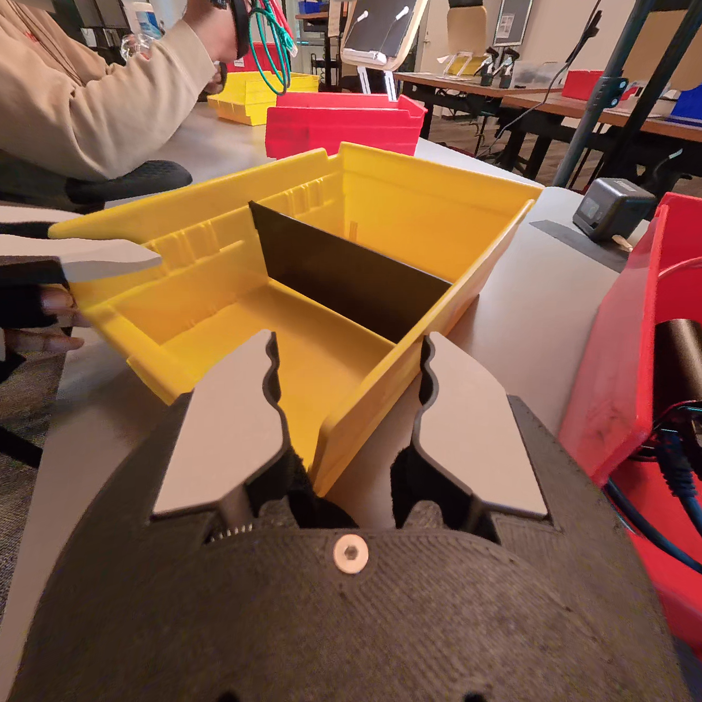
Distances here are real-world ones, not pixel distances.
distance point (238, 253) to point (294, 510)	22 cm
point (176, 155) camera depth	65 cm
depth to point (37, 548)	15 cm
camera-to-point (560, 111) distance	141 cm
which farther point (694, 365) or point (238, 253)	Point (238, 253)
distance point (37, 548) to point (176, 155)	76 cm
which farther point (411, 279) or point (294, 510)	Point (411, 279)
